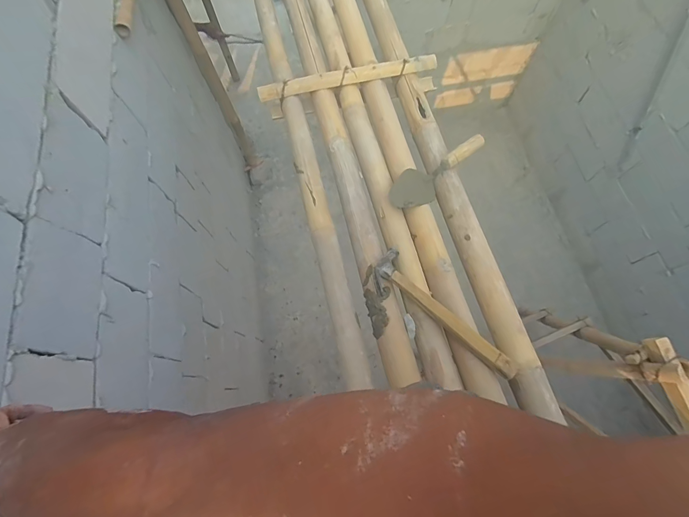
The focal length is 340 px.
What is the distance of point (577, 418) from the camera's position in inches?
49.37

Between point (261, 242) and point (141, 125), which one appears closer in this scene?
point (141, 125)

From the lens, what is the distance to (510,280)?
2.455 meters

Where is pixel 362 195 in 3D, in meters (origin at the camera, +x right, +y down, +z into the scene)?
(0.041, -0.143, 0.773)

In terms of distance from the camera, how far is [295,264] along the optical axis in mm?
2587

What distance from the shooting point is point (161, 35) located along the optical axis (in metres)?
1.584

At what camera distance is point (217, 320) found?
1578mm

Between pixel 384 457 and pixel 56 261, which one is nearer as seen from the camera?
pixel 384 457

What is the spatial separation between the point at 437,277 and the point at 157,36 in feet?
5.458

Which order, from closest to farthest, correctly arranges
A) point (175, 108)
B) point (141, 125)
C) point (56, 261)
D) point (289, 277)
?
1. point (56, 261)
2. point (141, 125)
3. point (175, 108)
4. point (289, 277)

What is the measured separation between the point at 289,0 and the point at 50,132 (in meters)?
0.722

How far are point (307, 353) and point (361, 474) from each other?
7.943 feet

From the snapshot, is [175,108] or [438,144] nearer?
[438,144]

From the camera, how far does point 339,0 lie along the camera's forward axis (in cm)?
100.8

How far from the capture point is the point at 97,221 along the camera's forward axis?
2.768 feet

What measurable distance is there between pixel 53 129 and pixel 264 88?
47.0 centimetres

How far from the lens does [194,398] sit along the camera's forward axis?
4.000 feet

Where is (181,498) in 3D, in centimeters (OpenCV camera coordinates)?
(-7.7, 11.4, 16.4)

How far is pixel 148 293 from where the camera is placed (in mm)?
1023

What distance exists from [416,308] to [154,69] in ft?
4.805

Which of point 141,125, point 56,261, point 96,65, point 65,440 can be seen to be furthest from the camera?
point 141,125

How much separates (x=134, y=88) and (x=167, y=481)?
54.72 inches

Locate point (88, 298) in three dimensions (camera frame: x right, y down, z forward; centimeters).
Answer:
(-56.2, 8.8, 76.6)
